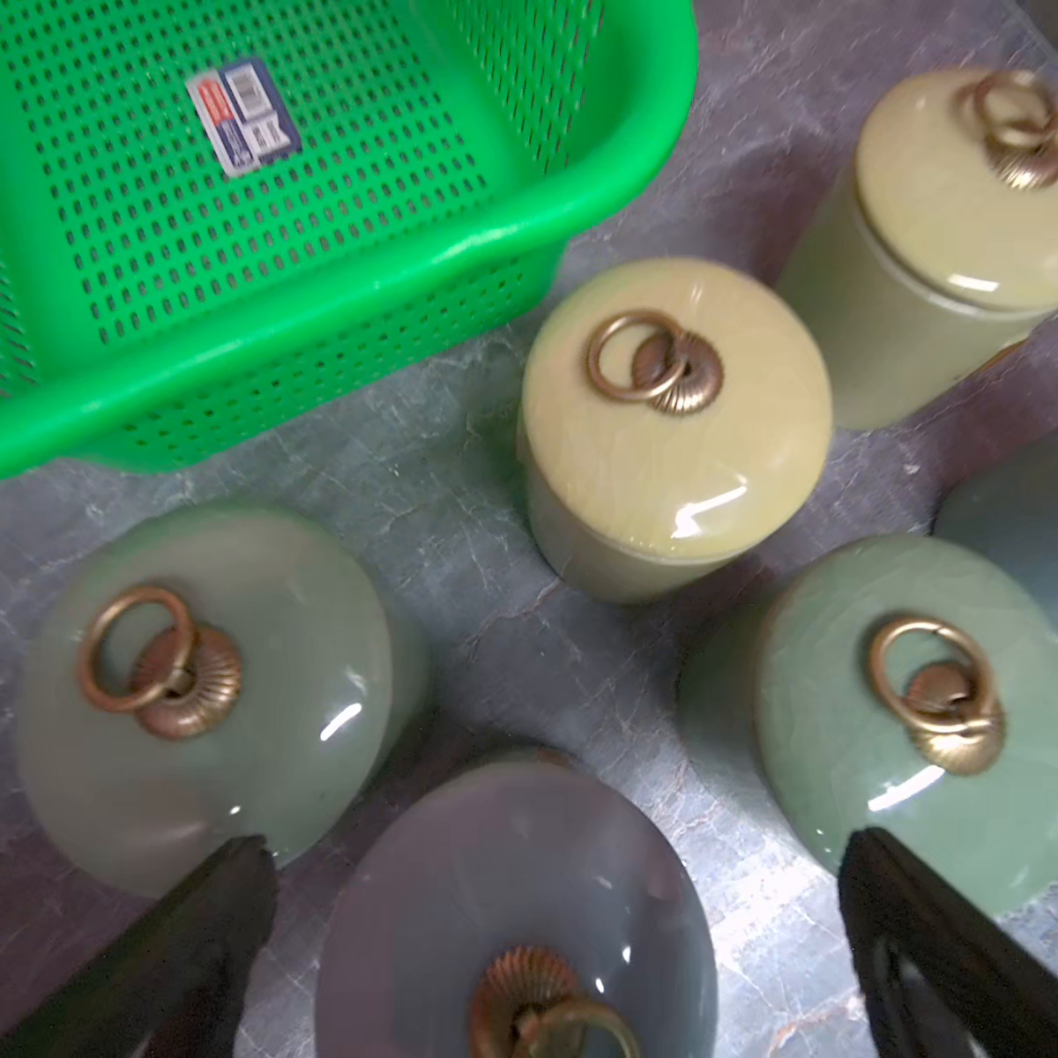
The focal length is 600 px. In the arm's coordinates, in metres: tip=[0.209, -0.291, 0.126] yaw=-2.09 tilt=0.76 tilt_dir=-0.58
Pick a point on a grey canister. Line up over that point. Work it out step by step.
Grey canister: at (515, 898)
Where the gripper would land: (552, 848)
Gap right in the picture ≈ -0.006 m
Gap up in the picture ≈ -0.007 m
Picture right, in the arm's axes = (cos(yaw), sin(yaw)) = (cos(-2.09), sin(-2.09)) = (-0.496, -0.868)
Picture up, in the arm's axes = (-sin(yaw), cos(yaw)) = (0.868, -0.496)
Move = gap right * picture right + gap up * picture up = -0.006 * (-0.496, -0.868) + (-0.007) * (0.868, -0.496) = (-0.003, 0.009) m
Target = tip + move = (0.209, -0.291) + (-0.003, 0.009) = (0.206, -0.282) m
Distance to move = sqrt((-0.003)^2 + 0.009^2) = 0.009 m
Lined up to begin with (within 0.02 m)? 0.009 < 0.02, so yes
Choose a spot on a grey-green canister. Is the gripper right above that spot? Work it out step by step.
Grey-green canister: at (211, 697)
Where the gripper would land: (552, 848)
Gap right in the picture ≈ -0.068 m
Gap up in the picture ≈ 0.024 m
Picture right, in the arm's axes = (cos(yaw), sin(yaw)) = (cos(-2.09), sin(-2.09)) = (-0.496, -0.868)
Picture up, in the arm's axes = (-sin(yaw), cos(yaw)) = (0.868, -0.496)
Move = gap right * picture right + gap up * picture up = -0.068 * (-0.496, -0.868) + 0.024 * (0.868, -0.496) = (0.055, 0.047) m
Target = tip + move = (0.209, -0.291) + (0.055, 0.047) = (0.264, -0.244) m
Distance to move = sqrt(0.055^2 + 0.047^2) = 0.072 m
Lined up (within 0.02 m)? 0.072 >= 0.02, so no
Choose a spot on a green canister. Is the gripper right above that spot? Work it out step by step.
Green canister: at (898, 724)
Where the gripper would land: (552, 848)
Gap right in the picture ≈ 0.075 m
Gap up in the picture ≈ 0.018 m
Picture right, in the arm's axes = (cos(yaw), sin(yaw)) = (cos(-2.09), sin(-2.09)) = (-0.496, -0.868)
Picture up, in the arm's axes = (-sin(yaw), cos(yaw)) = (0.868, -0.496)
Move = gap right * picture right + gap up * picture up = 0.075 * (-0.496, -0.868) + 0.018 * (0.868, -0.496) = (-0.022, -0.074) m
Target = tip + move = (0.209, -0.291) + (-0.022, -0.074) = (0.187, -0.365) m
Distance to move = sqrt((-0.022)^2 + (-0.074)^2) = 0.077 m
Lined up (within 0.02 m)? 0.077 >= 0.02, so no
